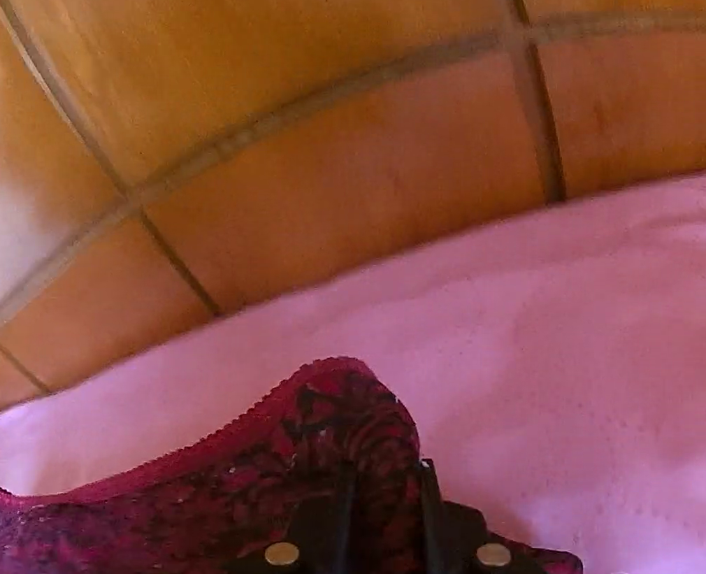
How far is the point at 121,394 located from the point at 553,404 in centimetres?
45.2

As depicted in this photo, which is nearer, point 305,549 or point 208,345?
point 305,549

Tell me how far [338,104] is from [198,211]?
0.545ft

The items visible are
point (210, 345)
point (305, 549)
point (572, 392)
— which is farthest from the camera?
point (210, 345)

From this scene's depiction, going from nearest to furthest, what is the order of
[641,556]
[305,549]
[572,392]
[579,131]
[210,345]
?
[305,549] → [641,556] → [572,392] → [579,131] → [210,345]

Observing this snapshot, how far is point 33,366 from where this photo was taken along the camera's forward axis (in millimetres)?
521

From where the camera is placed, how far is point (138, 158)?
359mm

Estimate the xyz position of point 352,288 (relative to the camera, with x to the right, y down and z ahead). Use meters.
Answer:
(0.000, 0.001, 0.394)

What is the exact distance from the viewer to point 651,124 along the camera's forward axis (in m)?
0.322

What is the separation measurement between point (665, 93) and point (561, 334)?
11.07 inches

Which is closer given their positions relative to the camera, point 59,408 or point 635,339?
point 635,339

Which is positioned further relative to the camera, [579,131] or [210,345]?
[210,345]

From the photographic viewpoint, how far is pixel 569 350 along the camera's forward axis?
0.802ft

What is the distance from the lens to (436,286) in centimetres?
34.5

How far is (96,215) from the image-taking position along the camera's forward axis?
0.389 meters

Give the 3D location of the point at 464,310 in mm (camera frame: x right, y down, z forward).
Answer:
(82, 16, 311)

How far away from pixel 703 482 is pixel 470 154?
311 mm

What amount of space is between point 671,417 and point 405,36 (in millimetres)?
326

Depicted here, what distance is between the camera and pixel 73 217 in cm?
38.8

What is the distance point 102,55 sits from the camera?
29.7 centimetres

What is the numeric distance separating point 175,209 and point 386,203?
0.203m

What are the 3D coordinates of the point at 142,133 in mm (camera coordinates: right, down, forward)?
(-192, -150, 346)

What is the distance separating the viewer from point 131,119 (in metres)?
0.336
